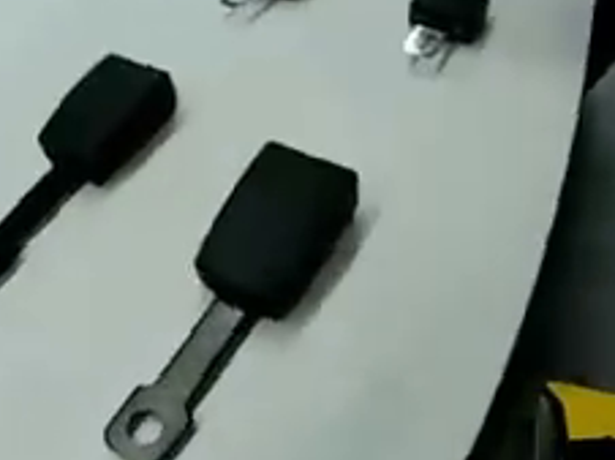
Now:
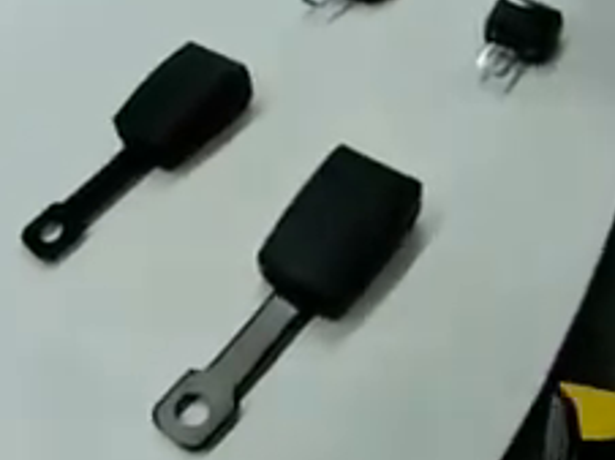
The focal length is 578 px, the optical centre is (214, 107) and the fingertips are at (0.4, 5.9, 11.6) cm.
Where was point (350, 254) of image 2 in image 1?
[289, 252]
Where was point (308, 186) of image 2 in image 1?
[240, 187]
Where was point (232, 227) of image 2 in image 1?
[166, 235]
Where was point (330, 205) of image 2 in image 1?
[264, 204]
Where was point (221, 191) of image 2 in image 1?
[153, 201]
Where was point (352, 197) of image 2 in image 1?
[286, 193]
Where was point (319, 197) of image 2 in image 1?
[252, 197]
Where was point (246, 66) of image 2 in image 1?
[168, 73]
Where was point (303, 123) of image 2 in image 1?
[231, 124]
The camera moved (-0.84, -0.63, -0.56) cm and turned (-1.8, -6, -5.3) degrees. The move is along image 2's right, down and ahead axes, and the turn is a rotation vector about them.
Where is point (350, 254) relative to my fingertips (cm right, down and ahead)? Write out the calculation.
Match in image 1: (289, 252)
Lens distortion: too large to triangulate
Depth by eye: about 23.1 cm
Right of the camera: about 5.7 cm
Down from the camera: about 6.2 cm
Offset = (right, down, depth) - fingertips = (5.7, 6.2, 23.1) - (0.4, 5.9, 11.6) = (5.3, 0.3, 11.5) cm
If I closed now, would that point be between the fingertips? no
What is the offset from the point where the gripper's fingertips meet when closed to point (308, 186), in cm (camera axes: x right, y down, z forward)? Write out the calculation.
Match in image 1: (240, 187)
Lens distortion: too large to triangulate
Depth by eye: about 25.7 cm
Right of the camera = (x - centre x) * depth / focal length = (308 - 214) * 25.7 / 578 = 4.2 cm
Down from the camera = (y - centre y) * depth / focal length = (186 - 107) * 25.7 / 578 = 3.5 cm
Offset = (right, down, depth) - fingertips = (4.2, 3.5, 25.7) - (0.4, 5.9, 11.6) = (3.8, -2.4, 14.1) cm
If I closed now, would that point be between the fingertips? no
